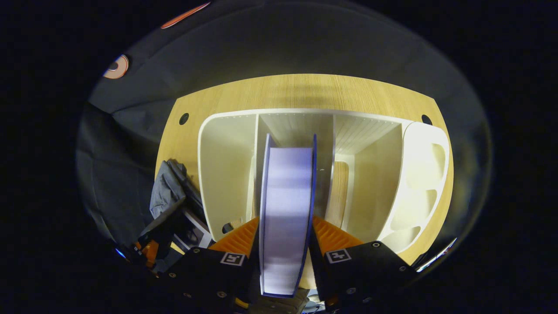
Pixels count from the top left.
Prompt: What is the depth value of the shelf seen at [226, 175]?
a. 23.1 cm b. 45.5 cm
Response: a.

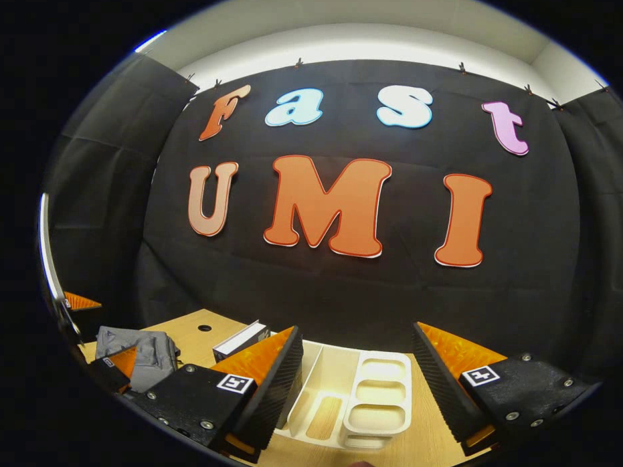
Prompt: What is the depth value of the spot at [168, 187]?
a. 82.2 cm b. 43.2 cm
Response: a.

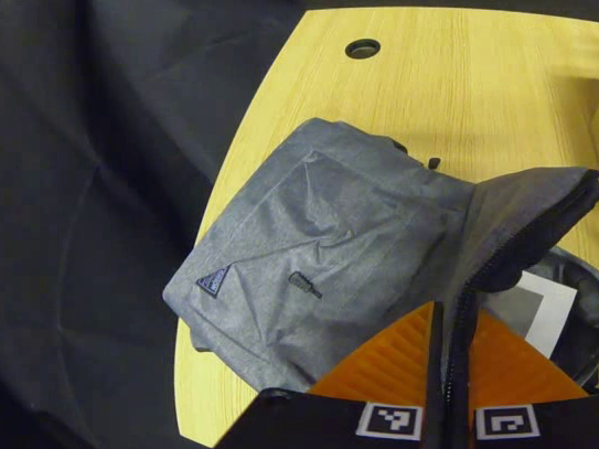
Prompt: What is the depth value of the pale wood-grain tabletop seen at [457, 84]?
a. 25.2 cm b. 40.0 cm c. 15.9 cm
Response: b.

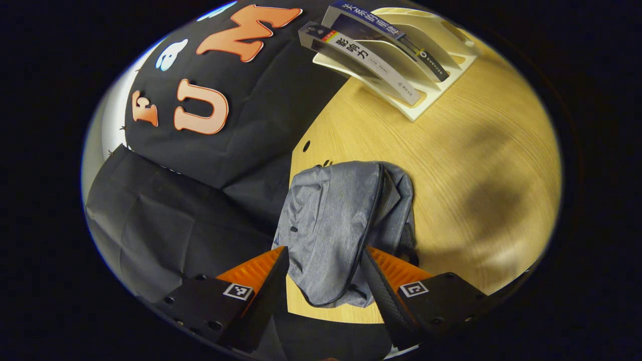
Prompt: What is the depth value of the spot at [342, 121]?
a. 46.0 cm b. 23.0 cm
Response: a.

